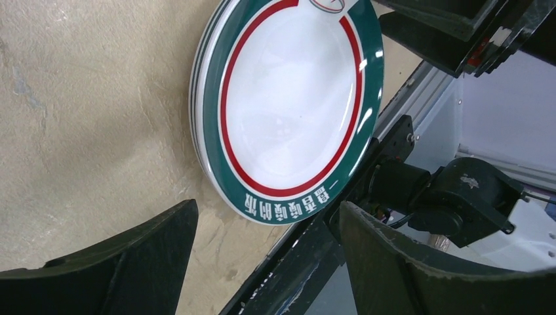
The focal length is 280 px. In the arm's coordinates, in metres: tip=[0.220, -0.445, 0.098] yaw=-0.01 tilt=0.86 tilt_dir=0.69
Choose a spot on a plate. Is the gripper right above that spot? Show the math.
Plate: at (288, 68)
Going straight down, the gripper lands at: (217, 176)
Offset right in the image: about 0.077 m
Offset up in the image: about 0.066 m
Image right, in the arm's axes = (cos(yaw), sin(yaw)) = (cos(-0.01), sin(-0.01)) = (1.000, -0.010)
Image up, in the arm's axes = (-sin(yaw), cos(yaw)) = (0.010, 1.000)
Move = offset right * image right + offset up * image up = 0.077 * (1.000, -0.010) + 0.066 * (0.010, 1.000) = (0.078, 0.065) m
New position = tip + move = (0.220, -0.445) + (0.078, 0.065) = (0.298, -0.380) m
Length of the move = sqrt(0.078^2 + 0.065^2) = 0.102 m
Lined up (within 0.02 m)? 0.102 >= 0.02, so no
